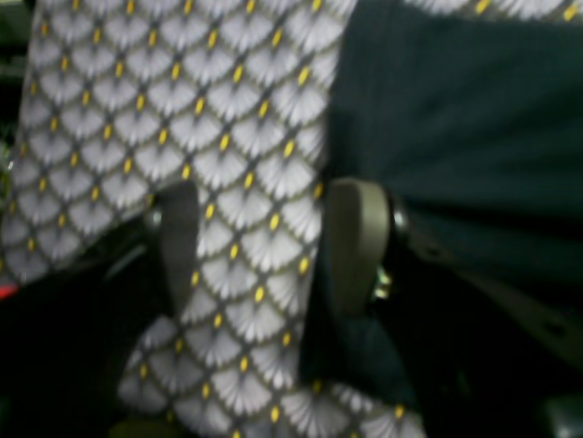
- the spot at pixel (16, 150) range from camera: 8.1 in
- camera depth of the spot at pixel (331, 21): 7.0 in
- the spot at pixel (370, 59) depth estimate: 6.8 in
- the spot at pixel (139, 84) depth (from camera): 7.7 in
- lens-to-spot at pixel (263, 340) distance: 6.9 in
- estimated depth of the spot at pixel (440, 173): 6.4 in
